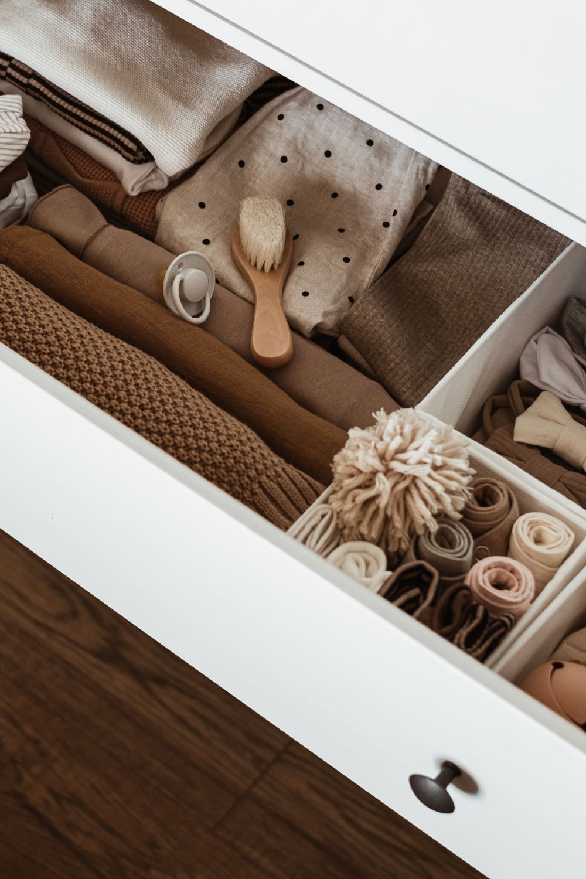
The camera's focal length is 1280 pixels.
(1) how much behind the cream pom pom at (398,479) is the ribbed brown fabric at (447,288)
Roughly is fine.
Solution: 0.21 m.
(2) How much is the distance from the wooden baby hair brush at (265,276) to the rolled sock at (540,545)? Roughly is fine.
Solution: 0.33 m.
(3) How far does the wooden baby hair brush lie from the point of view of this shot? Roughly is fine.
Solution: 1.04 m.
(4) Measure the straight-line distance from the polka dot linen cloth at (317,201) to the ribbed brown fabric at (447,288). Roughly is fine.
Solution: 0.14 m.
